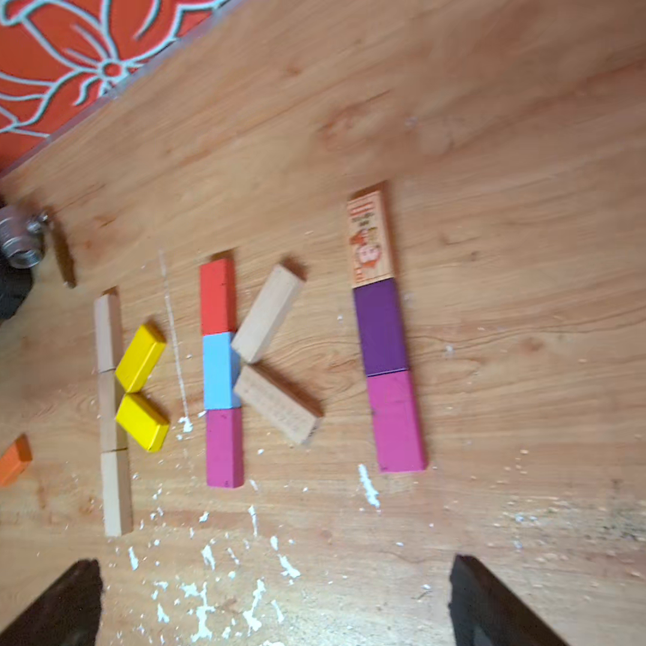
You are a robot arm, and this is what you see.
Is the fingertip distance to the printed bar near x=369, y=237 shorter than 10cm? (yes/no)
No
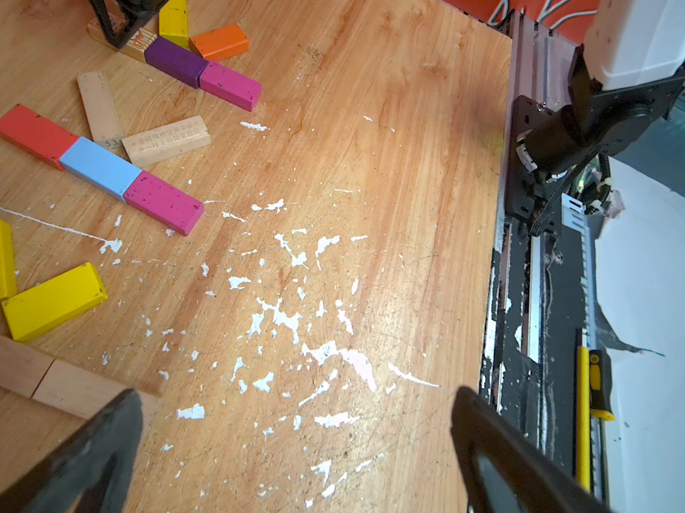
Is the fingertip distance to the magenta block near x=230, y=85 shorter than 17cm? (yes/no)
No
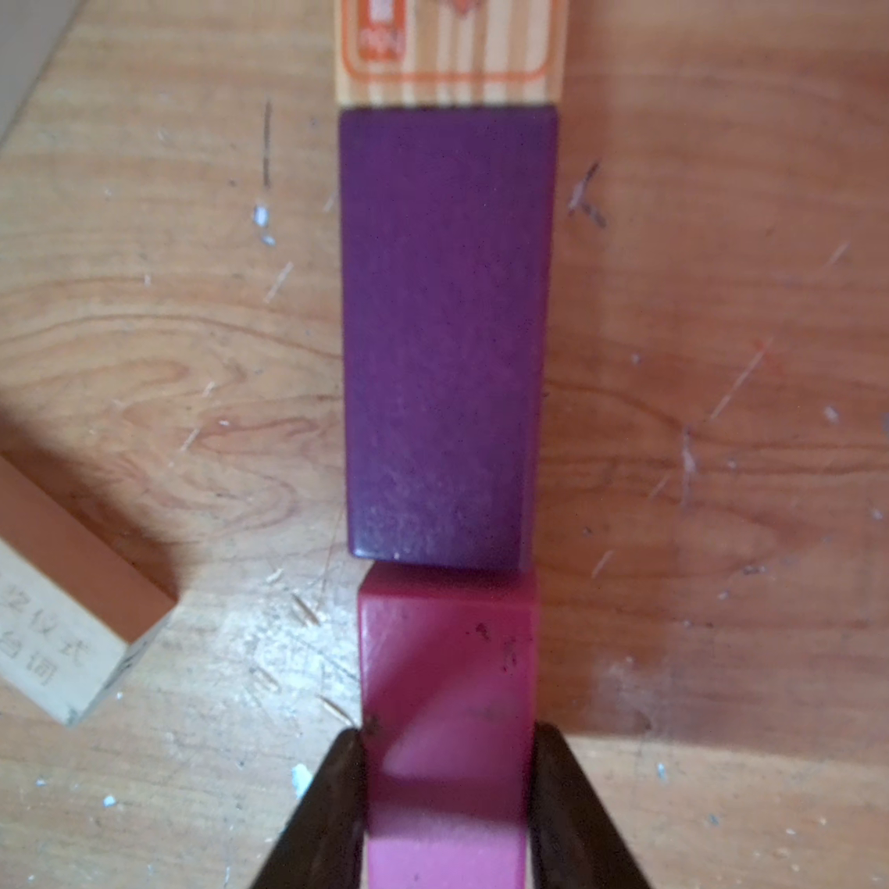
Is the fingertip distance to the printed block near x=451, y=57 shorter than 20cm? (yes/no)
Yes
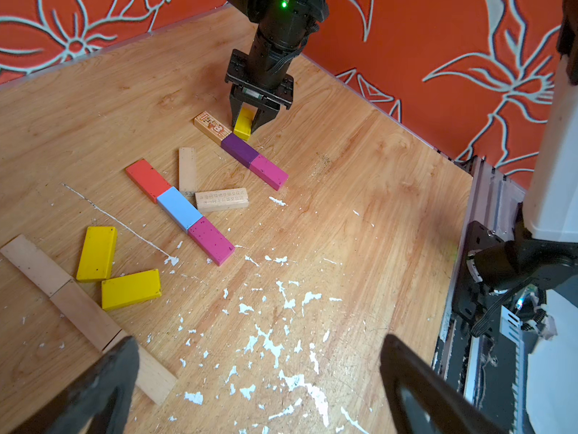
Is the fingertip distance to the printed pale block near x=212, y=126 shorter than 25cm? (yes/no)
No
